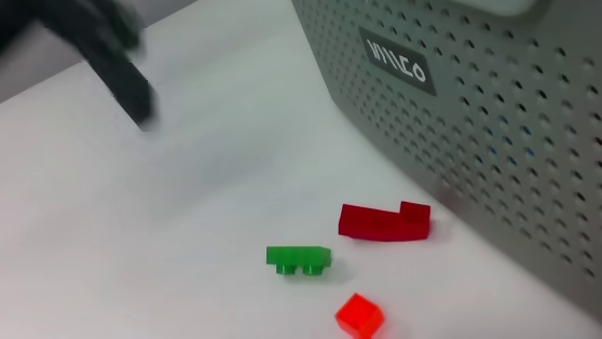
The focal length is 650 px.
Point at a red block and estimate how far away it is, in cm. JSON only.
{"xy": [358, 317], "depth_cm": 30.3}
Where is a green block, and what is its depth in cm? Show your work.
Position in the image: (313, 258)
Opposite edges: (267, 261), (330, 261)
Size in the image = 330 - 267 = 63 px
Real size: about 3.4 cm
Depth = focal length * real size / size in the image = 650 * 3.4 / 63 = 35.1 cm
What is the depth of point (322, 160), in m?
0.421
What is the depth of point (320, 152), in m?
0.427
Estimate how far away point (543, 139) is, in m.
0.229
